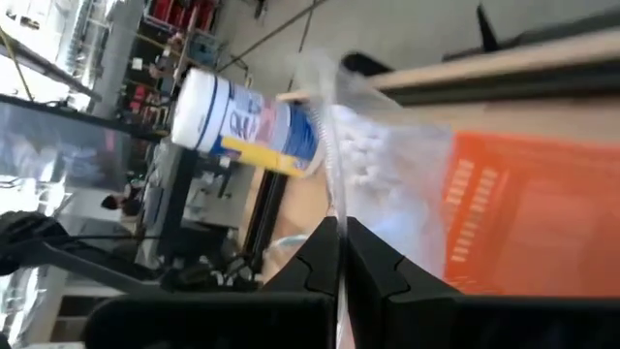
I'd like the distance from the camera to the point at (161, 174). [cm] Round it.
101
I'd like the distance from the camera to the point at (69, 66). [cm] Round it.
424
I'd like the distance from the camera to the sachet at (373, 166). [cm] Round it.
13
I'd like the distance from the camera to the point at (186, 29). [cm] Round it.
487
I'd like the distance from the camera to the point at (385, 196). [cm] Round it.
13
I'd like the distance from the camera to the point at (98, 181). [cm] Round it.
101
